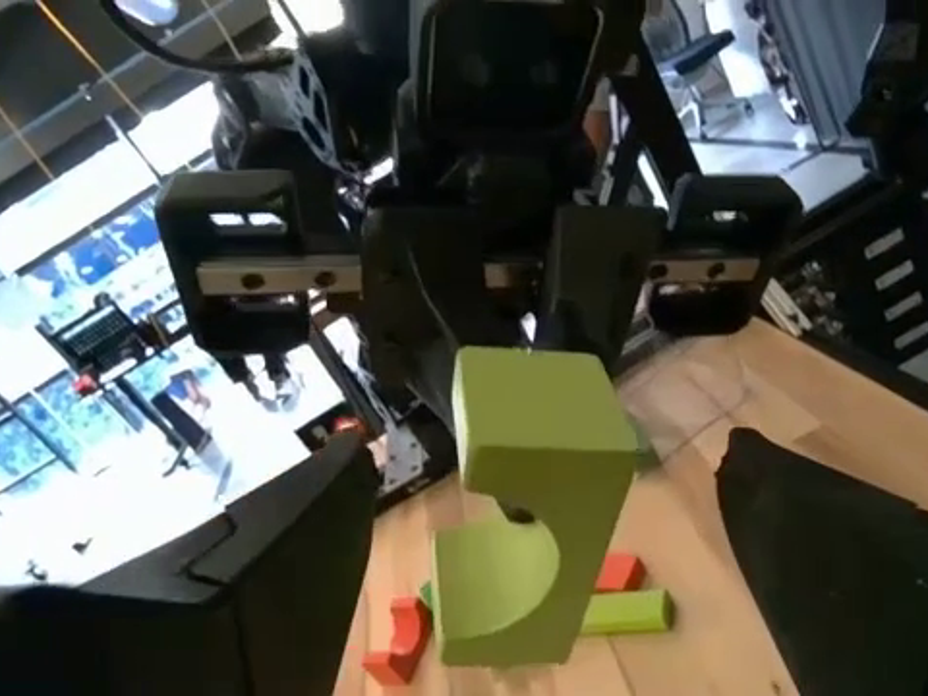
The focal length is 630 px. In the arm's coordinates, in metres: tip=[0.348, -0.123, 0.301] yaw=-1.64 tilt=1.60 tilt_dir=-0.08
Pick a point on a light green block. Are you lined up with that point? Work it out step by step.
Light green block: pixel (548, 443)
Going straight down, the gripper lands at: (545, 463)
Gap right in the image ≈ 0.003 m
Gap up in the image ≈ -0.006 m, after correcting for the viewing angle (in raw pixels, the point is above the landing spot)
Image right, in the arm's axes = (cos(yaw), sin(yaw)) = (cos(-1.64), sin(-1.64)) = (-0.069, -0.998)
Image up, in the arm's axes = (-sin(yaw), cos(yaw)) = (0.998, -0.069)
Move = gap right × image right + gap up × image up = 0.003 × (-0.069, -0.998) + (-0.006) × (0.998, -0.069) = (-0.006, -0.003) m
New position = tip + move = (0.348, -0.123) + (-0.006, -0.003) = (0.342, -0.126) m
Length of the move = √((-0.006)² + (-0.003)²) = 0.007 m
Lined up (within 0.02 m)? 0.007 < 0.02, so yes
